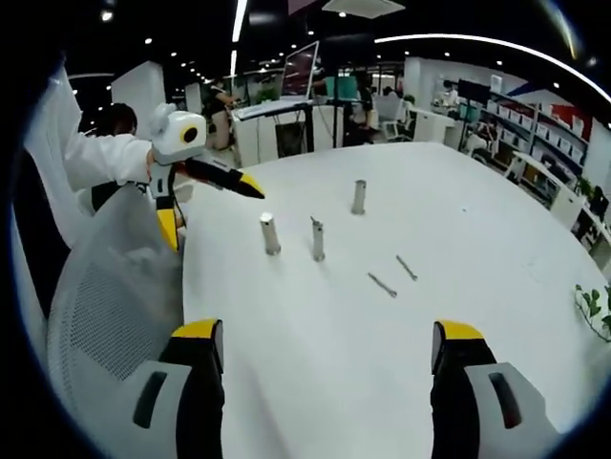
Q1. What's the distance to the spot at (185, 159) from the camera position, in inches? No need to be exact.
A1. 9in

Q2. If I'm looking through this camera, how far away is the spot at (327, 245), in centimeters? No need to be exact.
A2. 32cm

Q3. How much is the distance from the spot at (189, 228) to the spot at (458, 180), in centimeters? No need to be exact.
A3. 76cm

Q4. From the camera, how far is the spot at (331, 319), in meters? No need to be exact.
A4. 0.22m

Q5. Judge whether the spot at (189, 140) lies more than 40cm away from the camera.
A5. no

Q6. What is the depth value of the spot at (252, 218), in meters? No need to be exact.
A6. 0.38m

